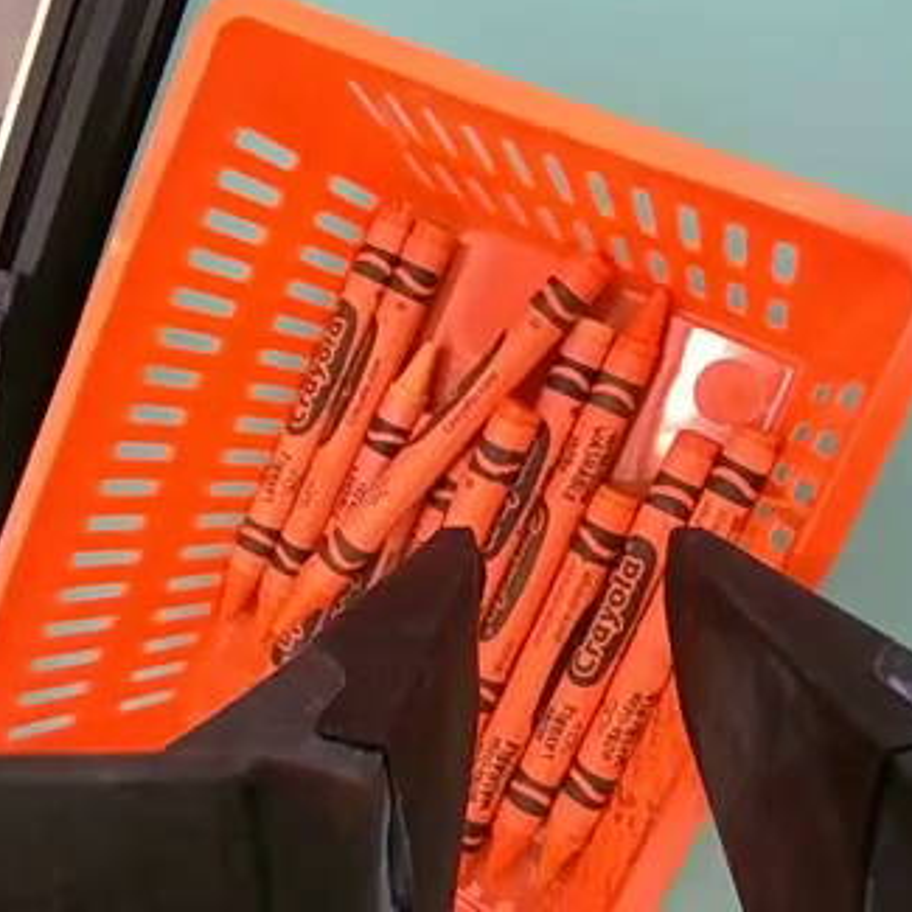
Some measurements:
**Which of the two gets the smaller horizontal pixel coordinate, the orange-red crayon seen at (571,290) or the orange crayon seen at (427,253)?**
The orange crayon.

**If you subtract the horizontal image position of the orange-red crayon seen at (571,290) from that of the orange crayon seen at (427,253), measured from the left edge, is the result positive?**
No.

